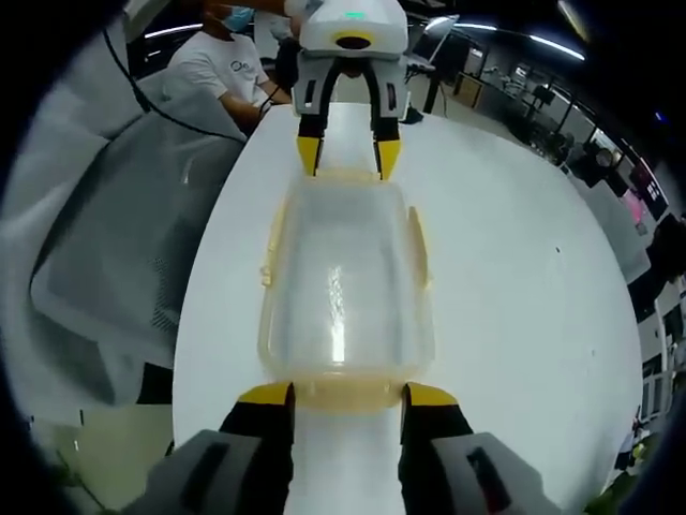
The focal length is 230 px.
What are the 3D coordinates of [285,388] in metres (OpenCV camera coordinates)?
(-0.027, 0.054, 0.094)

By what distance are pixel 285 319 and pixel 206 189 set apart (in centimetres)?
27.3

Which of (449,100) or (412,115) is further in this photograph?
(449,100)

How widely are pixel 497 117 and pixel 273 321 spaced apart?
5202 mm

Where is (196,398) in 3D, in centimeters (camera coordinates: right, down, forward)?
(-13.8, 11.7, 15.5)

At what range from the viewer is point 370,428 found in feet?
0.521

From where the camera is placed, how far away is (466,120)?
95.65 inches

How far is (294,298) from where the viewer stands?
189 millimetres

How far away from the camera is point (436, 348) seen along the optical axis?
7.76 inches

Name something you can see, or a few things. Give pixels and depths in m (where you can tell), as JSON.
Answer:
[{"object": "container", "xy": [345, 279], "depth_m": 0.209}, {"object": "white shirt", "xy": [220, 67]}]

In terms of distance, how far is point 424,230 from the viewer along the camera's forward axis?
0.883 feet

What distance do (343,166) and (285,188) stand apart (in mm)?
97

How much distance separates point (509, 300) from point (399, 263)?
0.160 metres

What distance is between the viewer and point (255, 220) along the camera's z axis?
25.9 cm

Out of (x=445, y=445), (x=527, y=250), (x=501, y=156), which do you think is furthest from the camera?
(x=501, y=156)

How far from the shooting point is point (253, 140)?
1.204 ft

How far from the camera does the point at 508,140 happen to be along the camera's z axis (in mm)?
2404

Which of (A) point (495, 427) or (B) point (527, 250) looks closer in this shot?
(A) point (495, 427)
